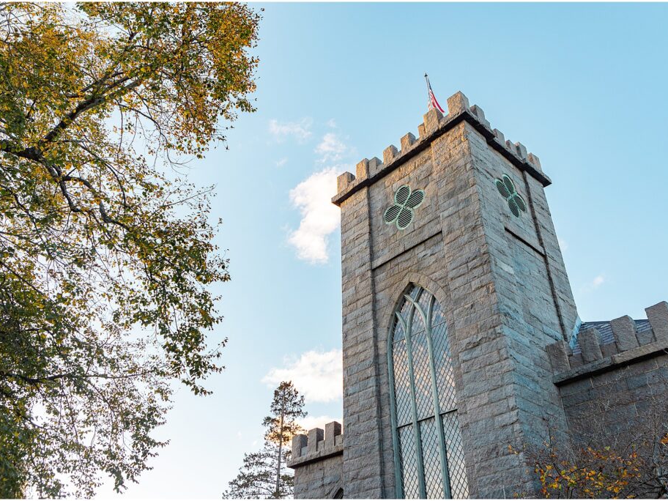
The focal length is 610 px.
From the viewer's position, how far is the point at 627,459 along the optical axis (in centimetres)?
916

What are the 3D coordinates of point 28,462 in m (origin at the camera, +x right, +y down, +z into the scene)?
(-4.63, 3.22, 9.32)

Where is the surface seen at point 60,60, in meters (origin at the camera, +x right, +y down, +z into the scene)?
(-4.29, -2.98, 9.63)

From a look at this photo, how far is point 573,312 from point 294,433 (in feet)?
64.7

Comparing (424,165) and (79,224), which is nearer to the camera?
(79,224)

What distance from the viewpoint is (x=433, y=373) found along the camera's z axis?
1233cm

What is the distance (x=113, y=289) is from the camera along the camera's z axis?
9.74 meters

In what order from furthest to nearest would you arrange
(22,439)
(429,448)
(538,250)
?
(538,250) > (429,448) > (22,439)

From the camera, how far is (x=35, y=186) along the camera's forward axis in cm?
898

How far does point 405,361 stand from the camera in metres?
13.1

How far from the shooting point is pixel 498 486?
32.4ft

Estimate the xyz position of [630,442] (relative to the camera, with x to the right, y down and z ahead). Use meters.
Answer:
(4.51, 2.93, 9.15)

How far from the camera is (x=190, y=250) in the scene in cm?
1000

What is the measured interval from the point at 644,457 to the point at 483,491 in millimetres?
2581

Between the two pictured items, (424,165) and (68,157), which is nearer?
(68,157)

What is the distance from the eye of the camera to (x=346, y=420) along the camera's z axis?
43.8ft

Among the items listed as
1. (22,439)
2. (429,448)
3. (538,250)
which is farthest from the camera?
(538,250)

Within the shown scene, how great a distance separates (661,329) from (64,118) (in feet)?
34.2

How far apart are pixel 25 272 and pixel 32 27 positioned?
385cm

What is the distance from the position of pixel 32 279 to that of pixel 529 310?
930 cm

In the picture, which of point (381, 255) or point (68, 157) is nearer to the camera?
point (68, 157)

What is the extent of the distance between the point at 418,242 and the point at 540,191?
4.77 m

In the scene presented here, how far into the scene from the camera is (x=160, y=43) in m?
10.2
